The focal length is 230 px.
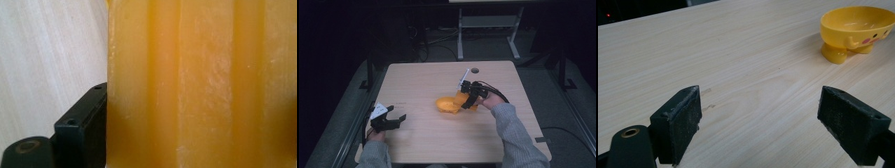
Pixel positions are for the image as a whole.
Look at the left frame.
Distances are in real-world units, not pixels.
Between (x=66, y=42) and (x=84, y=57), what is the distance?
0.02 metres

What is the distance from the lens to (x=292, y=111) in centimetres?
7.4

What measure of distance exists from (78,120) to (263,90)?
60 millimetres

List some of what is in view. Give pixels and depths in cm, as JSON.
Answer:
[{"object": "ridged orange block", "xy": [205, 93], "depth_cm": 7.5}]

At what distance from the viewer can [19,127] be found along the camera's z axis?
19.3 centimetres

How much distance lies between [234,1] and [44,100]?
0.17 metres

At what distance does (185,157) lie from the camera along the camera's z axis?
0.08 metres

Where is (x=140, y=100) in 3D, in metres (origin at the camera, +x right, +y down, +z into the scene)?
(-0.003, 0.005, 0.079)

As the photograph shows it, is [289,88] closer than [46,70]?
Yes

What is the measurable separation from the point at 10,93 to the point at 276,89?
195mm

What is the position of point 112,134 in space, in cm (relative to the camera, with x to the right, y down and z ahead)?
(-1.2, 1.8, 8.1)

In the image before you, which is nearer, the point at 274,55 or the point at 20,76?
the point at 274,55

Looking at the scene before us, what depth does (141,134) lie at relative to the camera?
7.9cm

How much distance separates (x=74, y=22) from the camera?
19.1 cm

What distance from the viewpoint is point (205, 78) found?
0.07 metres

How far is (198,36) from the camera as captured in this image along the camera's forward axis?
0.244ft

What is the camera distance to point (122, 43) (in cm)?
7.8
